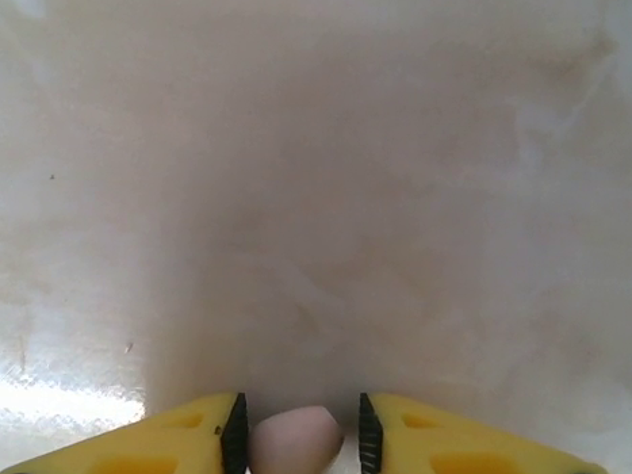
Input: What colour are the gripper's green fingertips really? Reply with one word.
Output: Black
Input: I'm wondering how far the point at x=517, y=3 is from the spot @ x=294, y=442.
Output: about 0.076 metres
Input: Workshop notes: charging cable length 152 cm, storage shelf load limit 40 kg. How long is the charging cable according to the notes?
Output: The charging cable is 152 cm long.
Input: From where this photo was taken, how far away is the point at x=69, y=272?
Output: about 0.087 metres
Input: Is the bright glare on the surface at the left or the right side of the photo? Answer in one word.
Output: Left
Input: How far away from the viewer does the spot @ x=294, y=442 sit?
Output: about 0.088 metres
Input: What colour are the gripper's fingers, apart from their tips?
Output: The gripper's fingers are yellow.
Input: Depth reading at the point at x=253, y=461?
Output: about 0.090 metres
